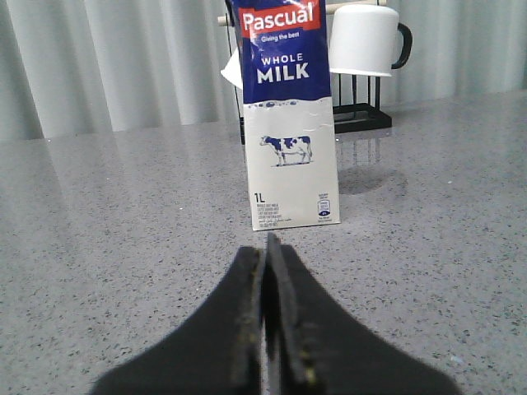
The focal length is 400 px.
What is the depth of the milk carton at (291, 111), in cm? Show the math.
Actual span ≈ 6.5 cm
Edge pixels: (244, 115), (332, 109)
Span in the image = √((332 - 244)² + (115 - 109)²) = 88 px
Depth = focal length · actual span / span in the image = 400 · 6.5 / 88 = 29.5 cm
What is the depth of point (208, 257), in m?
0.31
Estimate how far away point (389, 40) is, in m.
0.54
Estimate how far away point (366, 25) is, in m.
0.52
